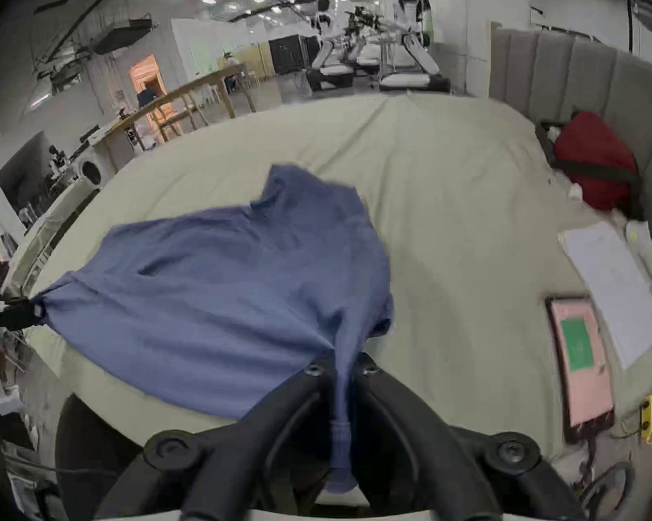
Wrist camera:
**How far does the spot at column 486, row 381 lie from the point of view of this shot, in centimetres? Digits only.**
15.3

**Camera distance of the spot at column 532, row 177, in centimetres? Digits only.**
30.3

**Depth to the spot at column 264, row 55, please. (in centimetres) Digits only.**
521.6

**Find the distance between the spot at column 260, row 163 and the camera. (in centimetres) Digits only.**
48.5

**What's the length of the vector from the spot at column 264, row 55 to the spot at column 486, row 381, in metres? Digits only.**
8.353

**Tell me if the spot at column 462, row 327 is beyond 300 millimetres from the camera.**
No

